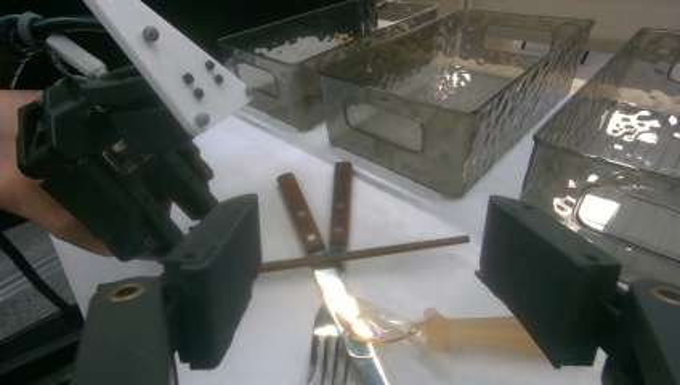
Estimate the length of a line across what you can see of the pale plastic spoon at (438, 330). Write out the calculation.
Physical size: about 1.8 cm
Opposite edges: (436, 350), (440, 315)
Size in pixels = sqrt((440 - 436)^2 + (350 - 315)^2) = 35 px
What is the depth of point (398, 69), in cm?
40.2
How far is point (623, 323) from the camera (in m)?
0.065
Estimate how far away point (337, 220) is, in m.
0.260
